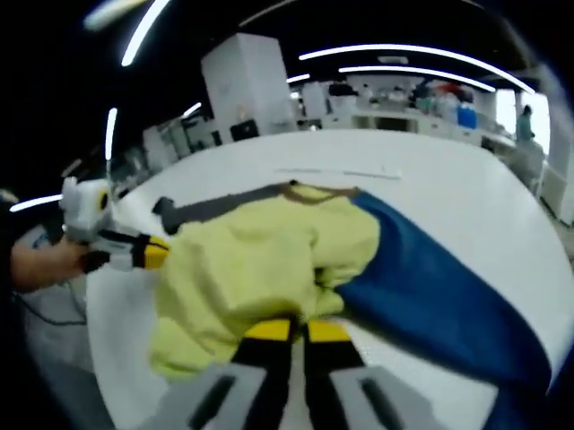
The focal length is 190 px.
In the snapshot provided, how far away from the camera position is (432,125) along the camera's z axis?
53.51 inches

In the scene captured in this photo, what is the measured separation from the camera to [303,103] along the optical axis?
2018 millimetres

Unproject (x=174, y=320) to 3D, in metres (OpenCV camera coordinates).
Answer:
(-0.102, 0.074, 0.123)

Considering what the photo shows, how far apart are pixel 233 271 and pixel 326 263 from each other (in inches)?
2.95

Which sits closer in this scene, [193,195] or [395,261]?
[395,261]

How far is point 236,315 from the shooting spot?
0.111 meters

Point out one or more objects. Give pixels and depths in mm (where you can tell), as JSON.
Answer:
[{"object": "yellow garment", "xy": [260, 260]}, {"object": "blue template sheet", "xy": [430, 287], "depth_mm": 134}]

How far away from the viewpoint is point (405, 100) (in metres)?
3.575

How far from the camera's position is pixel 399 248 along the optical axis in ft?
0.581

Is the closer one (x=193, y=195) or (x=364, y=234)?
(x=364, y=234)

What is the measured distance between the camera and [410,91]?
3.479 meters

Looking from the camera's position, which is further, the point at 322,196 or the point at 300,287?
the point at 322,196

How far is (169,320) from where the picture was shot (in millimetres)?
125

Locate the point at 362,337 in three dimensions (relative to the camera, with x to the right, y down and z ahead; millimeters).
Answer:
(53, 81, 123)

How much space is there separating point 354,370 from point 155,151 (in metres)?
6.203

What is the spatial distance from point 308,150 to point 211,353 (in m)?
0.611

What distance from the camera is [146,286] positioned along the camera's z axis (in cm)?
21.1

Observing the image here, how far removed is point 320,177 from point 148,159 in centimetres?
588.1
